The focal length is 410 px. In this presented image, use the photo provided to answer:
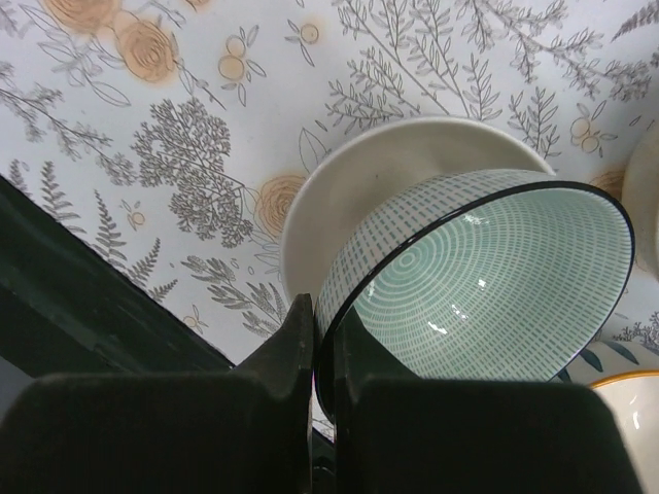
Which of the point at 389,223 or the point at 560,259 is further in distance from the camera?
the point at 560,259

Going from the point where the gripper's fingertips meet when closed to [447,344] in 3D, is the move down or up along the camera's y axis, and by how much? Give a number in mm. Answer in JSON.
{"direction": "down", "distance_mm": 21}

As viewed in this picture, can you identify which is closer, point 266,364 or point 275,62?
point 266,364

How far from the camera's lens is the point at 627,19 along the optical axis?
17.9 centimetres

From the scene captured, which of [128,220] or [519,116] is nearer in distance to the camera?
[519,116]

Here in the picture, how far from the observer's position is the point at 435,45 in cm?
18.9

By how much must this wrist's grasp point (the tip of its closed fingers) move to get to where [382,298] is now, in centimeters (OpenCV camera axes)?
(2.3, 0.0, 1.8)

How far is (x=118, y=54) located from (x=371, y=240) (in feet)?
0.570

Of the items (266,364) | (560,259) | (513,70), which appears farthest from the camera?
(513,70)

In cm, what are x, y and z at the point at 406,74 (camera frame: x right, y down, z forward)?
(3.7, -8.6, 19.5)

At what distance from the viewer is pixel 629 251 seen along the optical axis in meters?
0.134

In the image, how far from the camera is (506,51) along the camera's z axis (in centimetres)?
18.8

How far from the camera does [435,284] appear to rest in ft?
0.569

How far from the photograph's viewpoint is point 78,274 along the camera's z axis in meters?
0.253

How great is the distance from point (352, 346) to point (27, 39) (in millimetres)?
228

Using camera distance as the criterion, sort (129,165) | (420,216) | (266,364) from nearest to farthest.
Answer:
(266,364) < (420,216) < (129,165)

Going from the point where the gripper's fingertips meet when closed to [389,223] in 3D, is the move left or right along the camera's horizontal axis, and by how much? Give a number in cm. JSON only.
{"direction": "right", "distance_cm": 1.8}

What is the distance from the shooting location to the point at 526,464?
3.0 cm

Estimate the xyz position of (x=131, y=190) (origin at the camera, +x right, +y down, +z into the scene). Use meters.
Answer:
(-0.113, -0.034, 0.228)

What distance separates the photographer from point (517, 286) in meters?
0.167

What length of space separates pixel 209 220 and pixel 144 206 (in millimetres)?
38

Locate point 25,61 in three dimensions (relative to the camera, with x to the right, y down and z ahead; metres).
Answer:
(-0.155, -0.097, 0.204)

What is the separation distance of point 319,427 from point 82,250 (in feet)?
0.652

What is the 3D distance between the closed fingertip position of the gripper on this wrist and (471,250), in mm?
65

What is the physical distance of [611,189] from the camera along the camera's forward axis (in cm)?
21.0

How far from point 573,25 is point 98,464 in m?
0.231

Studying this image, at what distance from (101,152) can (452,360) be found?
0.210m
